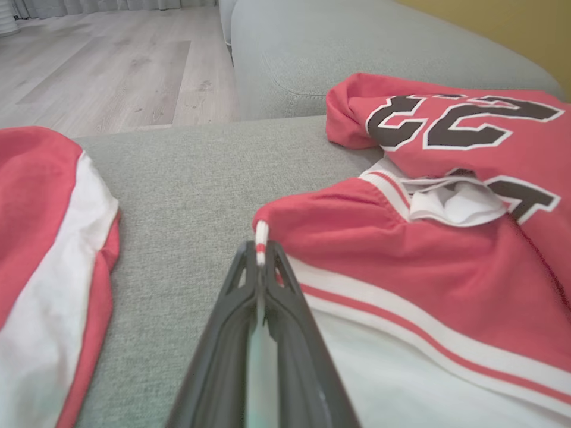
Depth-wise, the spot at pixel (264,104) or the garment at pixel (444,261): which comes first?

The garment at pixel (444,261)

What depth does the camera see the spot at pixel (496,172) at in cm?

13.2 cm

Measured from the camera, is the spot at pixel (179,303) farther than the spot at pixel (43,19)?

No

